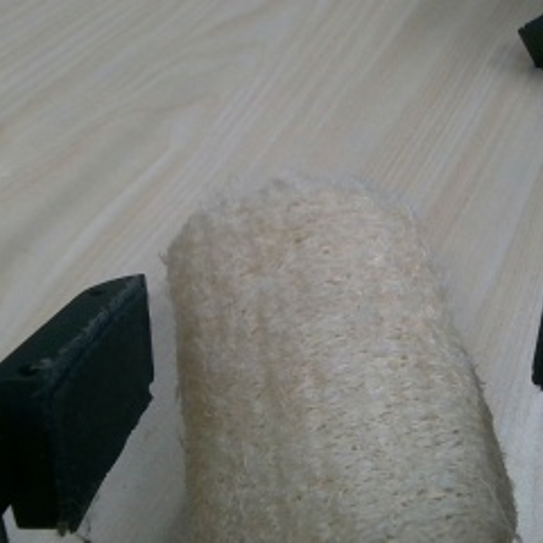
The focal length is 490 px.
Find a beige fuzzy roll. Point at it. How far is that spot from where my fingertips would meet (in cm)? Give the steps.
Where the fingertips would meet: at (342, 304), depth ≈ 11.4 cm
Beige fuzzy roll: at (342, 446), depth ≈ 7.5 cm
Ahead = object depth - fingertip depth = 7.5 - 11.4 = -3.9 cm
Right of the fingertips ≈ -0.3 cm
Down from the fingertips ≈ 1.9 cm
Total distance = √(ahead² + right² + down²) = √((-3.9)² + (-0.3)² + 1.9²) = 4.3 cm
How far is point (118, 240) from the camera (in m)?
0.161
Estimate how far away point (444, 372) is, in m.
0.087
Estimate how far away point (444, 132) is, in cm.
19.6
